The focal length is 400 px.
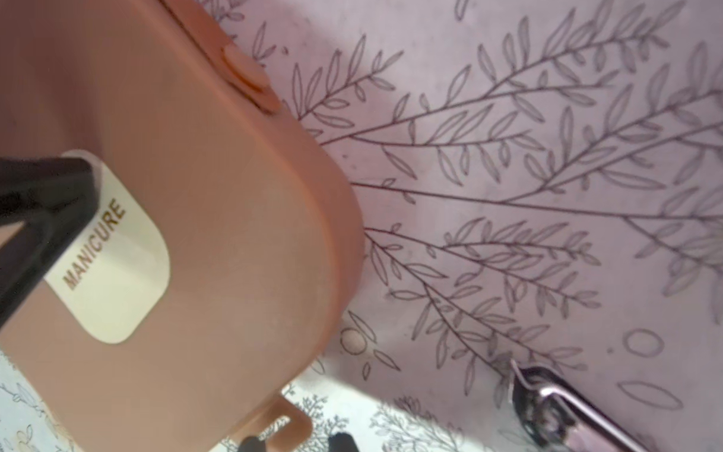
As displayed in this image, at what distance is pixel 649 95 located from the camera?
0.279ft

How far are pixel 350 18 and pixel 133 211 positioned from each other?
2.51 inches

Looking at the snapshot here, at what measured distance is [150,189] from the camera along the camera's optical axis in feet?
0.268

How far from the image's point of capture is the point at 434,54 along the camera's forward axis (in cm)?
9.0

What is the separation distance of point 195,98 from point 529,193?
0.072 m

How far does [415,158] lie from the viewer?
0.096m

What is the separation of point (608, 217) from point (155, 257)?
97 mm

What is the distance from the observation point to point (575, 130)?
0.089m

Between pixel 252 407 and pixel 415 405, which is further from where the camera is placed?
pixel 415 405

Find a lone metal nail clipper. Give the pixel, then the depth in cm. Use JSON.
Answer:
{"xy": [596, 442], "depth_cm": 9.0}

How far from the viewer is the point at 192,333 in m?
0.088

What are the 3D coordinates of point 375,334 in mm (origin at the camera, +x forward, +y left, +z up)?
(107, -3, -27)

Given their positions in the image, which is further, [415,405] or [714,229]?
[415,405]

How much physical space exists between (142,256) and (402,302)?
0.064 meters

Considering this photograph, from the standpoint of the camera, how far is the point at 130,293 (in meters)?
0.090

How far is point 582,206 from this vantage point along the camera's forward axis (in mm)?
91

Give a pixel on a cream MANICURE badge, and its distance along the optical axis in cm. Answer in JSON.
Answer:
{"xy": [113, 266], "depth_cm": 8.9}

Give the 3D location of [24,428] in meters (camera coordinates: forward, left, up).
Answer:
(0.156, 0.152, -0.085)
